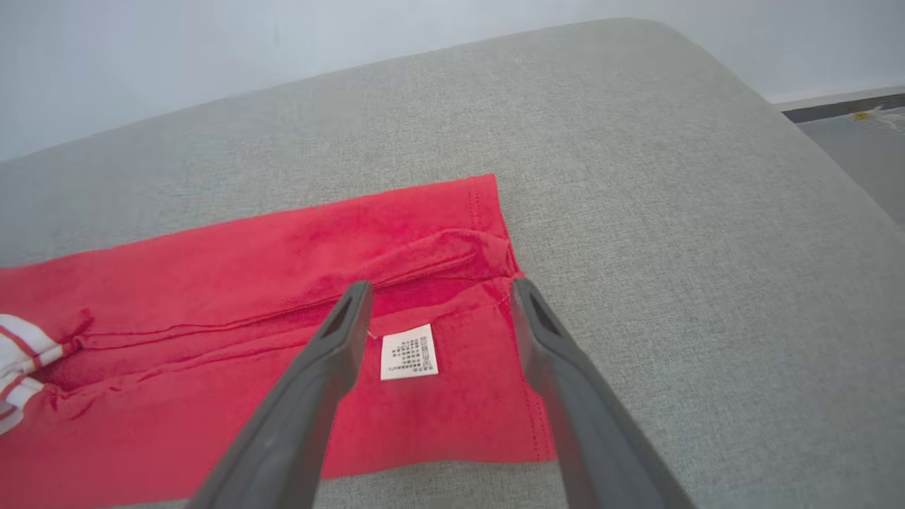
Operator: Would nudging the camera leftward bring the garment near <247, 297> closer to the middle of the view?
Robot: Yes
Operator: If you guide a person facing the camera toward the garment near <247, 297> by clock directions, with 12 straight ahead, is it closer to 3 o'clock or 9 o'clock?
Robot: 3 o'clock
